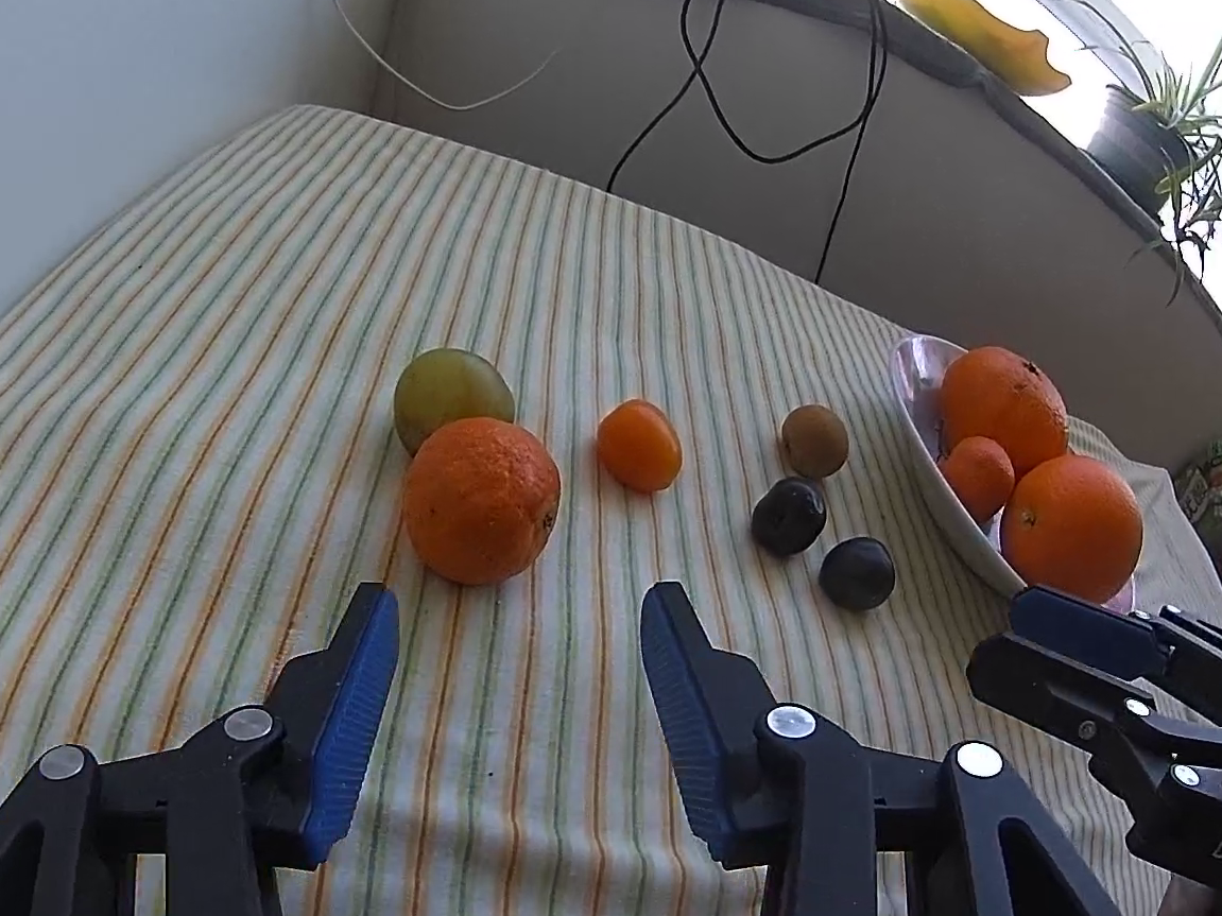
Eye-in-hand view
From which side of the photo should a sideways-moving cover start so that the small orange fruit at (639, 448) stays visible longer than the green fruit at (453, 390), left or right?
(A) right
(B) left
B
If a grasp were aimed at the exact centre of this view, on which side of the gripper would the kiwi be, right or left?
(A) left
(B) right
B
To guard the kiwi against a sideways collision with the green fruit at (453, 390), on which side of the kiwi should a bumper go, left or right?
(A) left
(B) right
A
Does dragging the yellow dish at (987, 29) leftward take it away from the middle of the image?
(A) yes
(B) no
B
